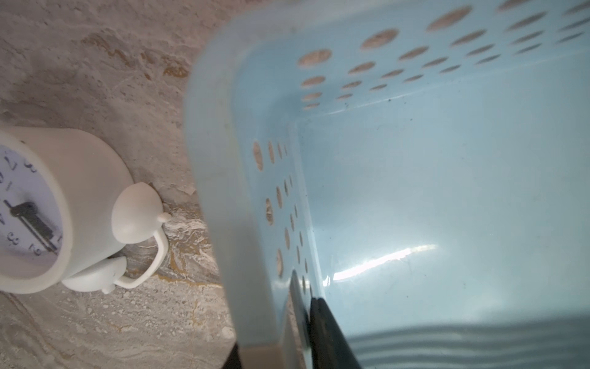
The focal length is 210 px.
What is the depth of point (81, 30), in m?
0.124
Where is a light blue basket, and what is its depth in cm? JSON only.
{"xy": [396, 122], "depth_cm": 11.5}
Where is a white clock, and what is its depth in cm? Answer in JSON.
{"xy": [74, 208], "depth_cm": 10.3}
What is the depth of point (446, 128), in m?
0.113
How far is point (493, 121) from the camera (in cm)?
11.0
